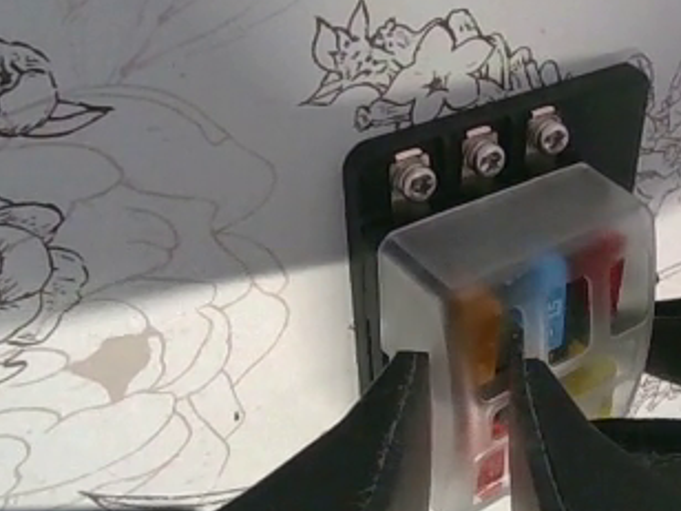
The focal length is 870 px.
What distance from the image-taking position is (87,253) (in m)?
0.14

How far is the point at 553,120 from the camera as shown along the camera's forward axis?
6.48 inches

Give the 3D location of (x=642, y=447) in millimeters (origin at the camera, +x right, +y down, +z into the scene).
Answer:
(56, 36, 153)

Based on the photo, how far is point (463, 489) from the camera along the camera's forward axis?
0.536ft

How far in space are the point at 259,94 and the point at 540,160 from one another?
0.06 meters

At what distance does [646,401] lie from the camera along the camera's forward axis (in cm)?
25.0

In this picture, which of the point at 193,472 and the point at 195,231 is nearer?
the point at 195,231

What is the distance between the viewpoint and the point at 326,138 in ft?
0.49

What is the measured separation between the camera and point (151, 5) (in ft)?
0.41

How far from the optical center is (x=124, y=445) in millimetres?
159

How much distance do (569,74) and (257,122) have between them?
0.07 metres

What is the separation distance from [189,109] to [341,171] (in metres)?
0.03

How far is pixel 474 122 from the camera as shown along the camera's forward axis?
0.16 m

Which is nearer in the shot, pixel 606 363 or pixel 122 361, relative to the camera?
pixel 122 361

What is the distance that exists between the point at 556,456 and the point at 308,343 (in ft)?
0.27

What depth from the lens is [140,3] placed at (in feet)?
0.40

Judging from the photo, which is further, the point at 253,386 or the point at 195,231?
the point at 253,386

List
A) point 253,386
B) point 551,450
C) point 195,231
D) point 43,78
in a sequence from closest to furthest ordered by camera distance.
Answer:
point 551,450
point 43,78
point 195,231
point 253,386

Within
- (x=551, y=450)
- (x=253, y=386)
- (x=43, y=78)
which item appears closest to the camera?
(x=551, y=450)

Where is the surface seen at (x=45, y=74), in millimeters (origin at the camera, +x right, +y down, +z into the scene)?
(-38, -24, 122)

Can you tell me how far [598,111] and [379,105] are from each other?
5.2 centimetres

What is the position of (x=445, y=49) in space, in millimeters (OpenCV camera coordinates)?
(19, -36, 151)

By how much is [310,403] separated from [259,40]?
0.251 feet
